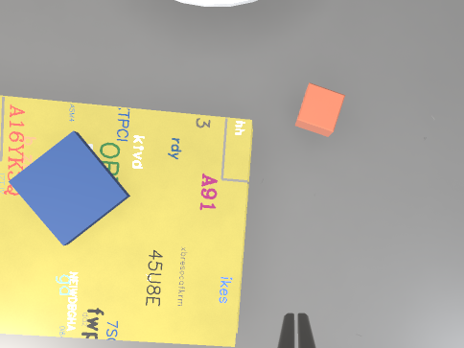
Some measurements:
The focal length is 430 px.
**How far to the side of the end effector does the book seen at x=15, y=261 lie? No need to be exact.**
20 cm left

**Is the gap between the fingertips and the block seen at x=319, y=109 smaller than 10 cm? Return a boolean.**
false

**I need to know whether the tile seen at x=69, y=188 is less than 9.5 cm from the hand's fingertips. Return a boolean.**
false

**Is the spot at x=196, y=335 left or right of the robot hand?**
left

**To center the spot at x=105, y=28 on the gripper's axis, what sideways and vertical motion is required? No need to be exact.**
14 cm left, 9 cm up

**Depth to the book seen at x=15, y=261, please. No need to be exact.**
30 cm

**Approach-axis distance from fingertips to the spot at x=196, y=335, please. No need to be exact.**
14 cm

